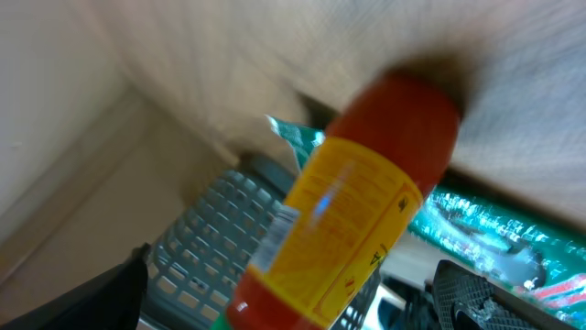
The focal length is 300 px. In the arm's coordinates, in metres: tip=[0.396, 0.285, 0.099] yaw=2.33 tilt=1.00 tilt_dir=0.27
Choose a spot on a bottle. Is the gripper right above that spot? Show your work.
Bottle: pixel (377, 165)
Spot straight below the gripper: (447, 45)
Offset right in the image ≈ 0.005 m, ignoring height (the point only appears left of the landing spot because of the viewpoint)
Offset up in the image ≈ -0.020 m
Image right, in the arm's axes = (cos(yaw), sin(yaw)) = (cos(2.33), sin(2.33)) = (-0.688, 0.725)
Image up, in the arm's axes = (-sin(yaw), cos(yaw)) = (-0.725, -0.688)
Move = offset right × image right + offset up × image up = 0.005 × (-0.688, 0.725) + (-0.020) × (-0.725, -0.688) = (0.011, 0.017) m
New position = tip + move = (0.396, 0.285) + (0.011, 0.017) = (0.407, 0.302) m
Length of the move = √(0.011² + 0.017²) = 0.02025 m
Lined up (within 0.02 m)? 0.02025 ≥ 0.02, so no
